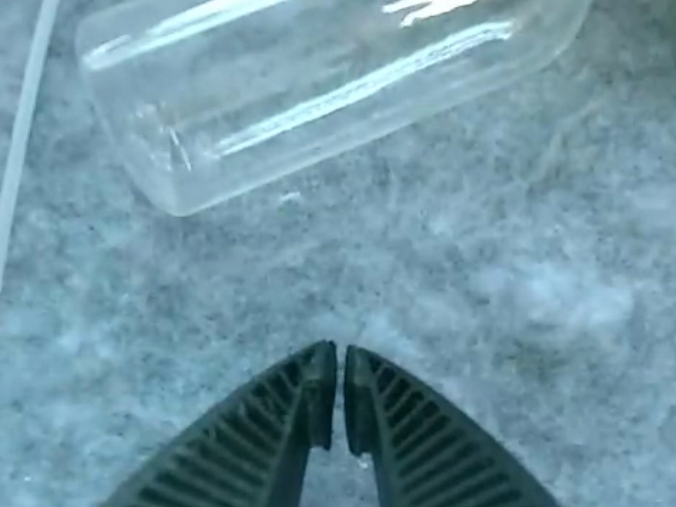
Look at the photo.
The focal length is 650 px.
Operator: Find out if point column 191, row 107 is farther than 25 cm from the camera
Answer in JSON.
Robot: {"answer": false}
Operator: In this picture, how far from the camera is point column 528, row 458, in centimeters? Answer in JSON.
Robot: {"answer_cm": 13.0}
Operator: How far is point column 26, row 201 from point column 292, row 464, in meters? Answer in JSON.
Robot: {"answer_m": 0.091}
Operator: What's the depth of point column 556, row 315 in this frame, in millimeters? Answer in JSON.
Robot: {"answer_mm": 133}
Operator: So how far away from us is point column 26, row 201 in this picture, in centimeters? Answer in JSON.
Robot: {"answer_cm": 15.1}
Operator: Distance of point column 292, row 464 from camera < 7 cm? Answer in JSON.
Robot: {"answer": false}
